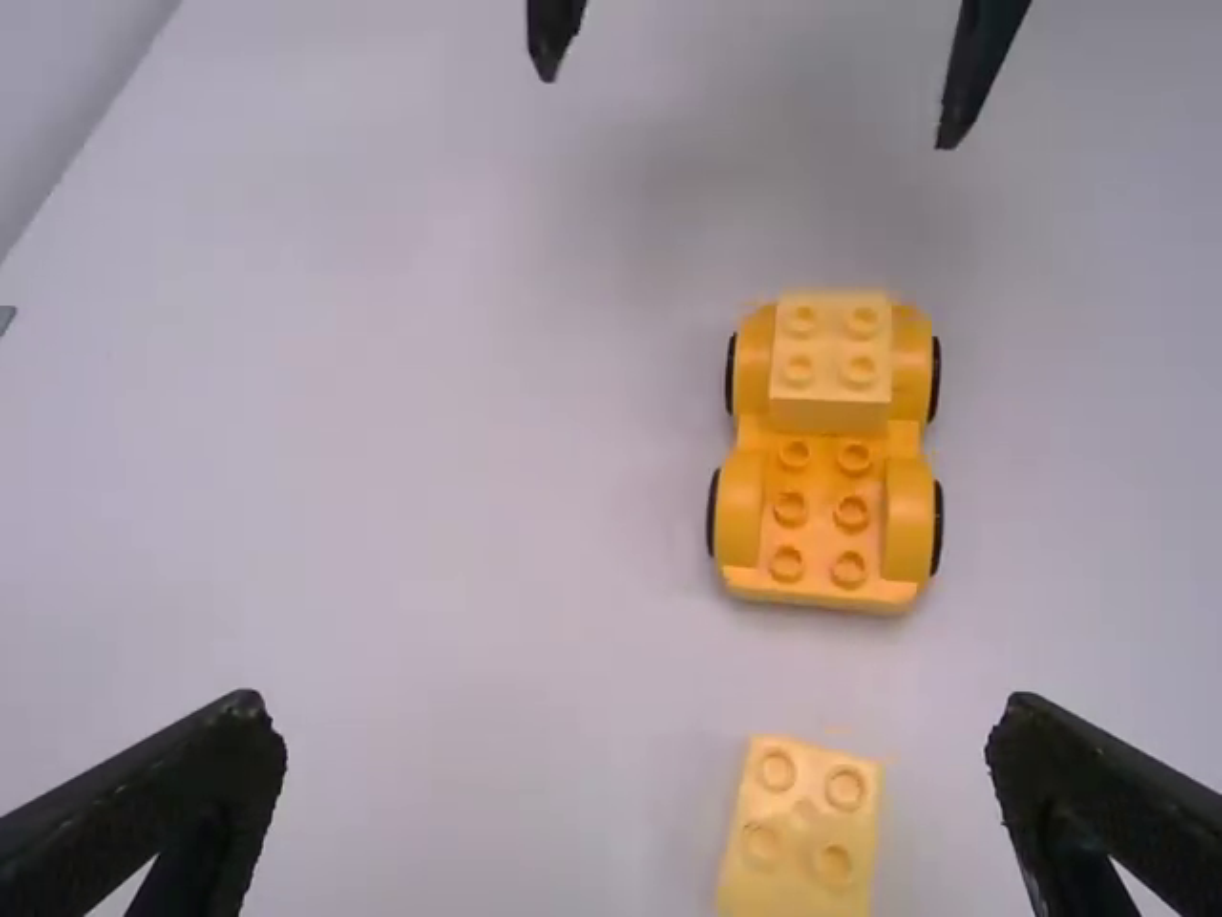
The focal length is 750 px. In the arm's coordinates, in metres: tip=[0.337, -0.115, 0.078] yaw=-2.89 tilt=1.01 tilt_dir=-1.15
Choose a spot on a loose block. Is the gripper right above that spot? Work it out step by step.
Loose block: pixel (802, 830)
Going straight down, the gripper lands at: (737, 808)
Gap right in the picture ≈ 0.014 m
Gap up in the picture ≈ -0.005 m
Picture right, in the arm's axes = (cos(yaw), sin(yaw)) = (cos(-2.89), sin(-2.89)) = (-0.969, -0.249)
Picture up, in the arm's axes = (-sin(yaw), cos(yaw)) = (0.249, -0.969)
Move = gap right · picture right + gap up · picture up = 0.014 · (-0.969, -0.249) + (-0.005) · (0.249, -0.969) = (-0.015, 0.001) m
New position = tip + move = (0.337, -0.115) + (-0.015, 0.001) = (0.322, -0.114) m
Length of the move = √((-0.015)² + 0.001²) = 0.015 m
Lined up (within 0.02 m)? 0.015 < 0.02, so yes
